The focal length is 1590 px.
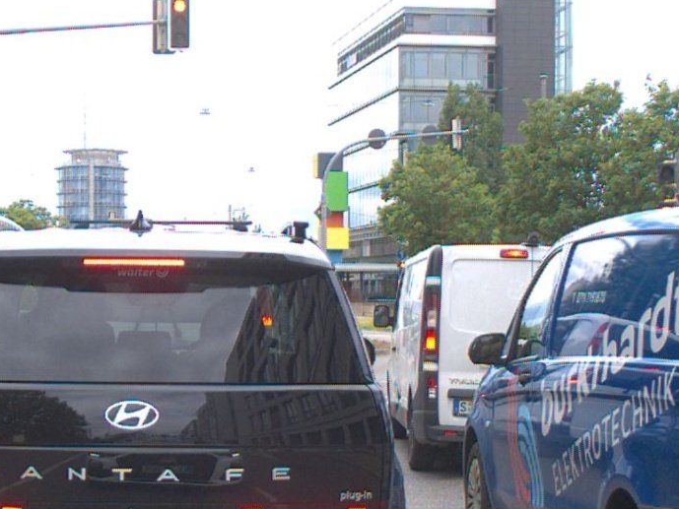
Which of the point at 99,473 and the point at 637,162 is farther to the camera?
the point at 637,162

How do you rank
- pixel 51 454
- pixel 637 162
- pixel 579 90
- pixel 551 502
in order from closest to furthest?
1. pixel 51 454
2. pixel 551 502
3. pixel 637 162
4. pixel 579 90

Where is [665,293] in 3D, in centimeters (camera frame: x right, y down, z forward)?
(132, 15, 662)

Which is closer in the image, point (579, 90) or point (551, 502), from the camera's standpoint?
point (551, 502)

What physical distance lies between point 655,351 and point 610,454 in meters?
0.55

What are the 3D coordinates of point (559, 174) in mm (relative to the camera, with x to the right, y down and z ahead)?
(9244, -3197, 68659)

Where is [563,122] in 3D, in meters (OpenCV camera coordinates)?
(9.37, -5.31, 68.45)

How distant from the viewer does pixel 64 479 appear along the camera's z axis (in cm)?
482

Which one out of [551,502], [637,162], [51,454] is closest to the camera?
[51,454]

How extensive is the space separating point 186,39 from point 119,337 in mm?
21531

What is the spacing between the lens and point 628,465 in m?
6.77

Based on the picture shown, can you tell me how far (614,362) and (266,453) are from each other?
261 cm

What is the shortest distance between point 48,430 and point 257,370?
665mm

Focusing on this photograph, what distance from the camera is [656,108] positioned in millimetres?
61251

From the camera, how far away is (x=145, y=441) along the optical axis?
4809mm

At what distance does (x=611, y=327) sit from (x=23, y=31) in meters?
22.5

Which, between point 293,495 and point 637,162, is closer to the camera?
point 293,495

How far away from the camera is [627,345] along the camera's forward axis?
7022 mm

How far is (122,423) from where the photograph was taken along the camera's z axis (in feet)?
15.6

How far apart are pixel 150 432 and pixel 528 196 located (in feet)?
208

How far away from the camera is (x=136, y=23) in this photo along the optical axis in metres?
28.0

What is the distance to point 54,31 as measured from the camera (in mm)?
28185

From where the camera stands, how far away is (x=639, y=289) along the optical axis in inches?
274
